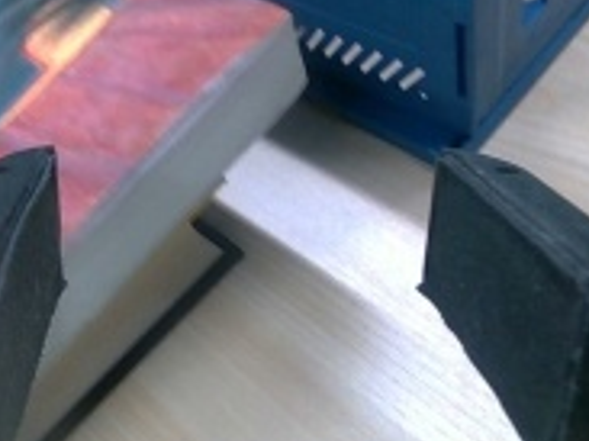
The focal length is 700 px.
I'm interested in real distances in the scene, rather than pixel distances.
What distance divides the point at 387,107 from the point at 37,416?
125 millimetres

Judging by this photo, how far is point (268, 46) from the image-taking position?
0.126m

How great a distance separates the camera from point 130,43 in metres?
0.133

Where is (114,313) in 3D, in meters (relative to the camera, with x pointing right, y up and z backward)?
(-0.049, -0.025, -0.187)

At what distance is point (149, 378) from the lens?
0.581 ft

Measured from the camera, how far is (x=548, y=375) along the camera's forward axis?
83 millimetres

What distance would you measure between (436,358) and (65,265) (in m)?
0.092

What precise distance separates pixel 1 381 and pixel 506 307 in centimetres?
5.9

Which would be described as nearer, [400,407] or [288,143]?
[400,407]

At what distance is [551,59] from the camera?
203 mm

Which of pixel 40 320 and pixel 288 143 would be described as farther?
pixel 288 143

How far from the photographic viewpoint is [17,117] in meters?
0.131

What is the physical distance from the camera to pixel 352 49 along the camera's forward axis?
19.3cm

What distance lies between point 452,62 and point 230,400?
0.095 metres

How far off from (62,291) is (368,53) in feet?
0.368

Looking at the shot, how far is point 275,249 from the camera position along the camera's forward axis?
19.0cm

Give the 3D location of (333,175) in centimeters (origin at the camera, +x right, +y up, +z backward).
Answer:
(1.0, 1.3, -19.9)

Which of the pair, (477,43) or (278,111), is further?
(477,43)

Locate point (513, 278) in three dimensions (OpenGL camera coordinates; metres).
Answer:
(0.025, -0.006, -0.088)

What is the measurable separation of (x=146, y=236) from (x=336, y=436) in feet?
0.220

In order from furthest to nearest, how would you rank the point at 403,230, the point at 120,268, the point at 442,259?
the point at 403,230 > the point at 120,268 > the point at 442,259

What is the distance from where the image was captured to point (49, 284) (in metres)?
0.087

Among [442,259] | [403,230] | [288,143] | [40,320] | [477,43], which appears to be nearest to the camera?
[40,320]
